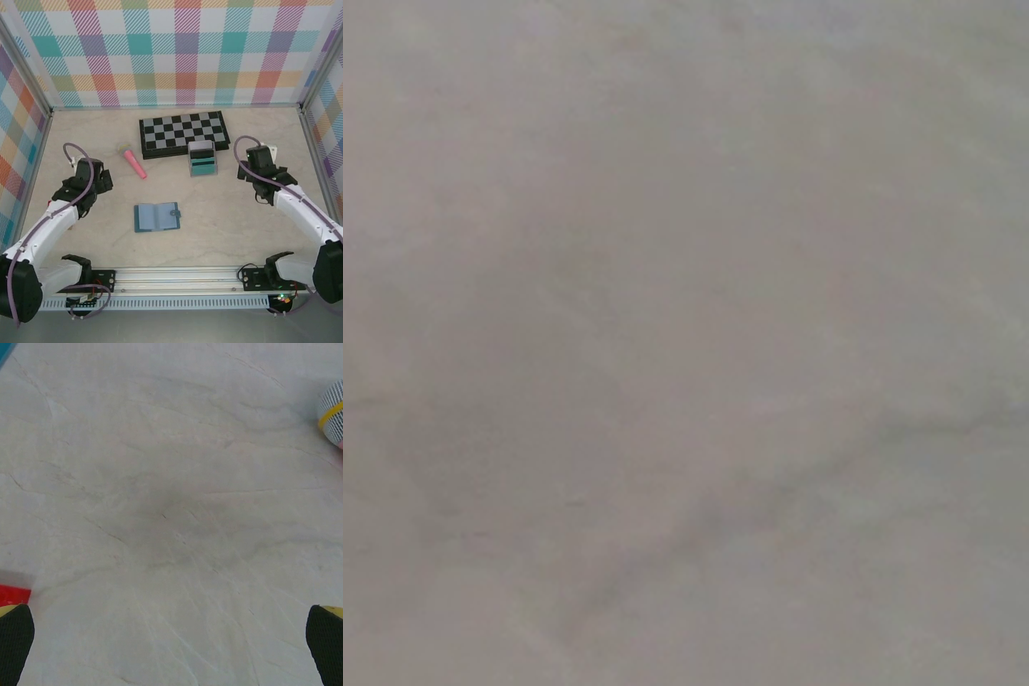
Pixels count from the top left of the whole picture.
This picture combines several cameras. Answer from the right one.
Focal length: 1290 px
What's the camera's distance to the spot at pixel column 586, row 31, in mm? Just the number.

306

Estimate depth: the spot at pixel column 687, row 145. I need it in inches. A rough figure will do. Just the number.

12

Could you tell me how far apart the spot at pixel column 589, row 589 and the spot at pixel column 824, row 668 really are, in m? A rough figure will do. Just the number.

0.05

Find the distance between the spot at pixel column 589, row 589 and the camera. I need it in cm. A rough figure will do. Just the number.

25

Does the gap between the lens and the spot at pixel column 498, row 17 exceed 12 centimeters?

yes

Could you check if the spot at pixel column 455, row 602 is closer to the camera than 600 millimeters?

yes

